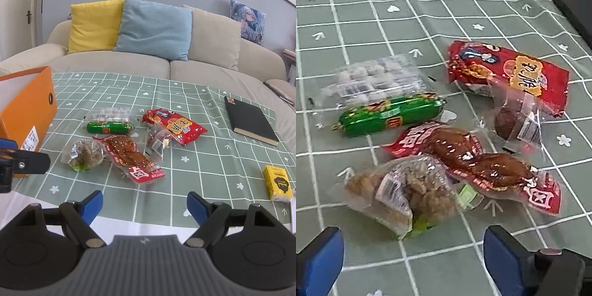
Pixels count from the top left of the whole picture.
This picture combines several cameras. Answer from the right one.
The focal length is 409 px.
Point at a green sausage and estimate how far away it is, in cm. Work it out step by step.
Location: (390, 114)
Endpoints: (337, 125), (444, 103)
Apparent size = sqrt((444 - 337)^2 + (125 - 103)^2) = 109 px
True size: about 9.1 cm
Depth = focal length * true size / apparent size = 409 * 9.1 / 109 = 34.1 cm
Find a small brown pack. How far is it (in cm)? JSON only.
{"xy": [514, 120], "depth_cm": 30.6}
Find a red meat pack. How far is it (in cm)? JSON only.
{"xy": [482, 164], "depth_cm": 28.4}
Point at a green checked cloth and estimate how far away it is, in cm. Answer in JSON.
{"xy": [313, 14], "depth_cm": 45.9}
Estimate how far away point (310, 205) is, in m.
0.268
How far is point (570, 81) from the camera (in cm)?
40.3
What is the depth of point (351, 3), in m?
0.487
